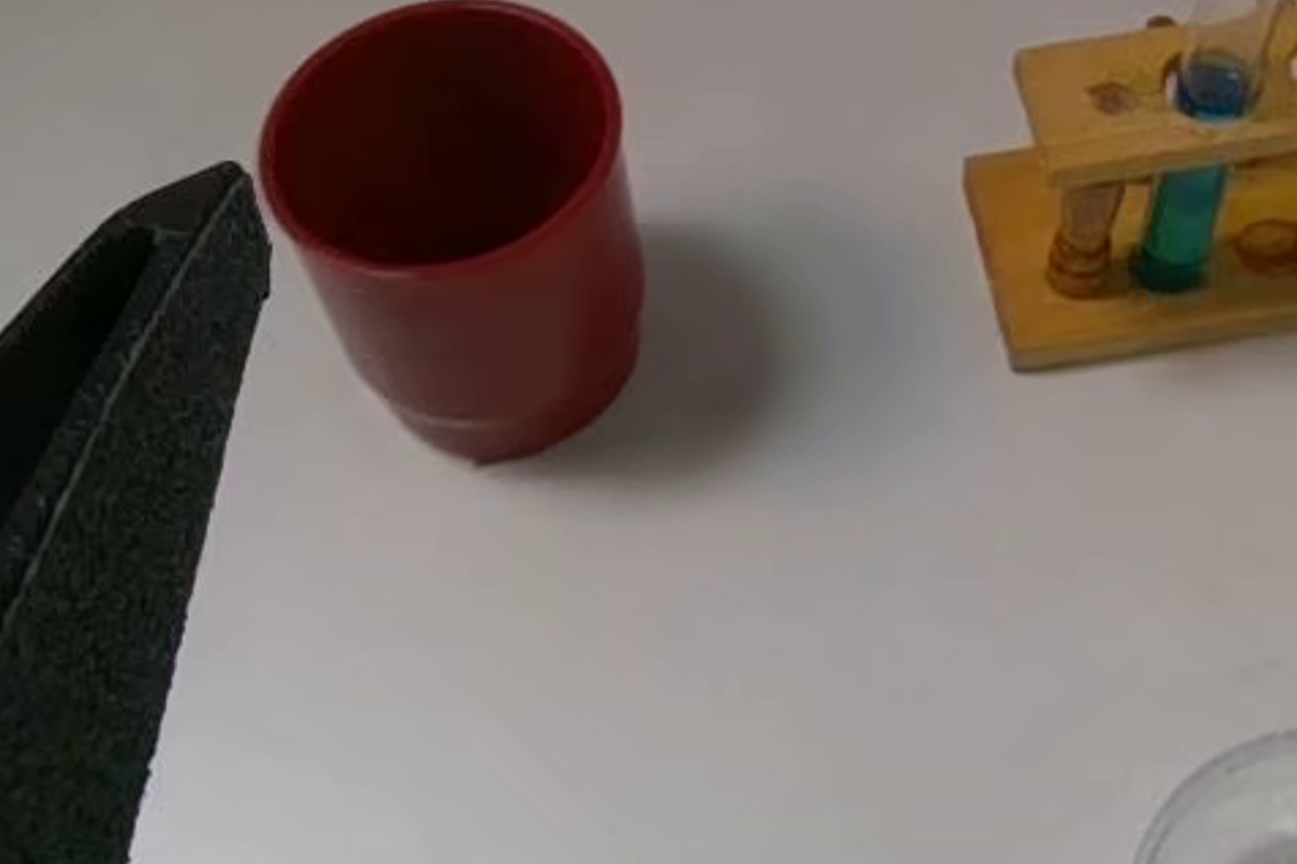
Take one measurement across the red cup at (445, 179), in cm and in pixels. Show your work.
Real span ≈ 11.4 cm
Edge pixels: (421, 3), (484, 462)
Span in the image = √((484 - 421)² + (462 - 3)²) = 463 px
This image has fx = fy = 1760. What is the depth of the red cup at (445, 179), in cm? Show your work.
Depth = focal length · real span / span in the image = 1760 · 11.4 / 463 = 43.3 cm
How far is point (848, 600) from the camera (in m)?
0.422
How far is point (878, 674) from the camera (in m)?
0.411
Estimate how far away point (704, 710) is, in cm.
40.7
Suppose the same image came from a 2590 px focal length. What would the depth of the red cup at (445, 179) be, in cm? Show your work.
Depth = focal length · real span / span in the image = 2590 · 11.4 / 463 = 63.8 cm
